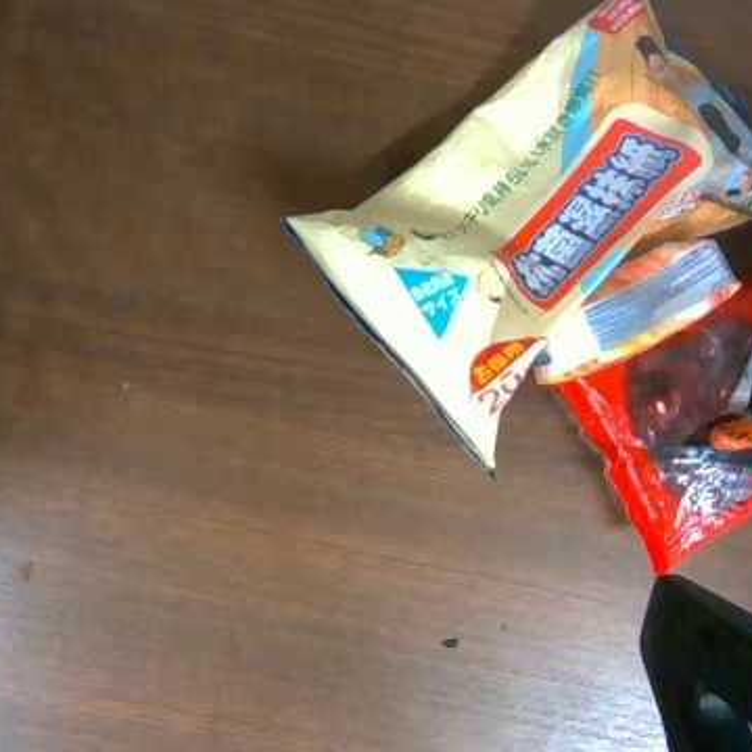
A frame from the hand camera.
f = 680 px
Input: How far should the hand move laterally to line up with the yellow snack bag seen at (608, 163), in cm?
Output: 12.2 right
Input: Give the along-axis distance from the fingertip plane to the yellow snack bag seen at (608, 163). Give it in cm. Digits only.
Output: 22.0
